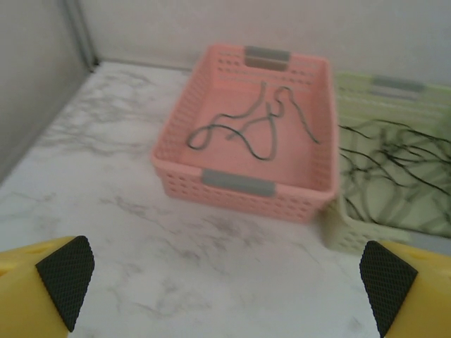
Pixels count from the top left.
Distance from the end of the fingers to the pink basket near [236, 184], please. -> The gap is 0.197 meters.
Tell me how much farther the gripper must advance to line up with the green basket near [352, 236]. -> 0.153 meters more.
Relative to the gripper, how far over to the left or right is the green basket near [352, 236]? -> Should be 0.133 meters to the right.
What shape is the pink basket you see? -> Roughly rectangular
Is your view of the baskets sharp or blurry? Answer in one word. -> Blurry
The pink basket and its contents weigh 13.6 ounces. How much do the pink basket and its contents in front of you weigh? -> The pink basket and its contents weigh 13.6 ounces.
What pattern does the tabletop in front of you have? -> Grey marble-like veining
